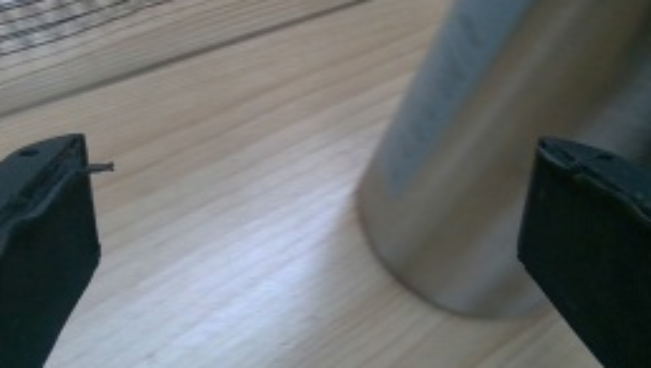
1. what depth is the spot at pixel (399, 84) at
That's 11.0 inches.
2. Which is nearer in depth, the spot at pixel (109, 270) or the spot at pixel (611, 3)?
I'd say the spot at pixel (611, 3).
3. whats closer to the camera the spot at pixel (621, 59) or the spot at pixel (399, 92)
Pretty sure it's the spot at pixel (621, 59).
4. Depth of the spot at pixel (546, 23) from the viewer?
5.2 inches from the camera.
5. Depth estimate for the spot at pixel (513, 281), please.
The spot at pixel (513, 281) sits about 7.5 inches away.
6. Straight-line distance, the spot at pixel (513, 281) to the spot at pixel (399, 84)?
Close to 4.9 inches.
